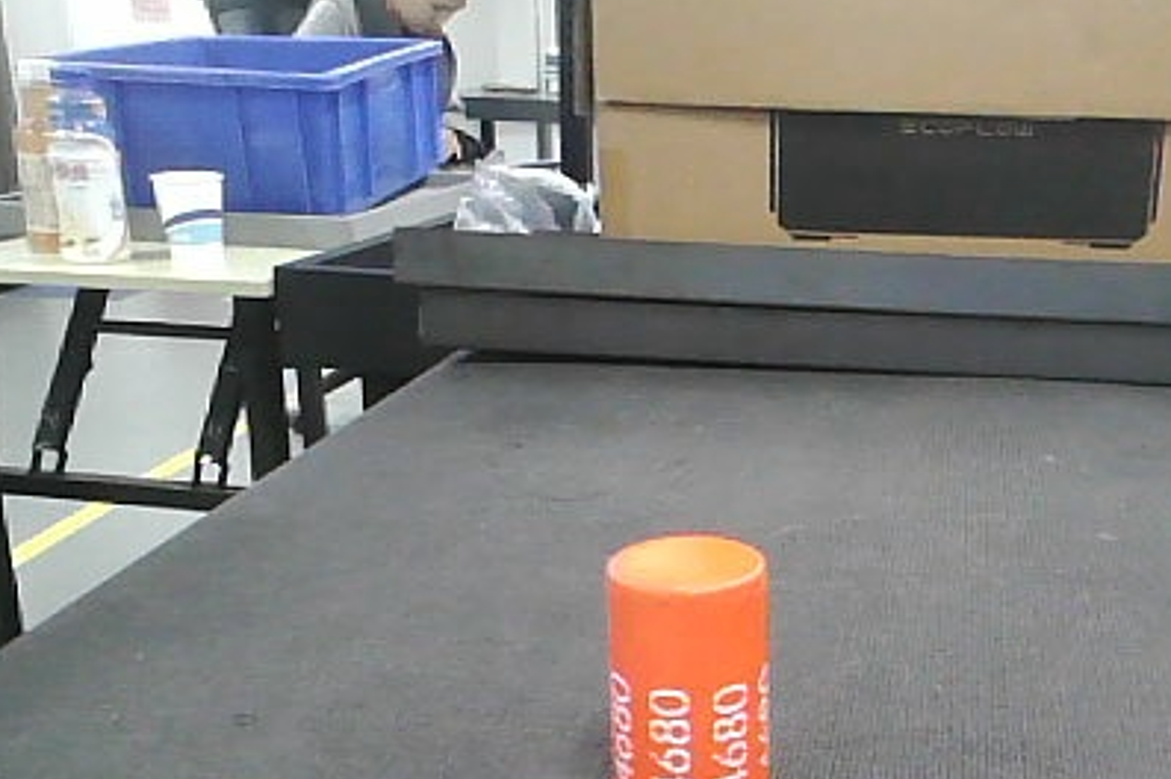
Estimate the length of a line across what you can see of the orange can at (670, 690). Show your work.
Actual span ≈ 4.5 cm
Edge pixels: (608, 692), (767, 688)
Span in the image = √((767 - 608)² + (692 - 688)²) = 159 px
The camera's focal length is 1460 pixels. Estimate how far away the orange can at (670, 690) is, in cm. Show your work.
Distance = focal length · actual span / span in the image = 1460 · 4.5 / 159 = 41.3 cm
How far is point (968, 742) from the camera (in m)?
0.48
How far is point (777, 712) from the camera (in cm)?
49.8
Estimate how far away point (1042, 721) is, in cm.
49.7
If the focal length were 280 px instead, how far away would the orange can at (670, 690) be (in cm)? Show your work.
Distance = focal length · actual span / span in the image = 280 · 4.5 / 159 = 7.9 cm
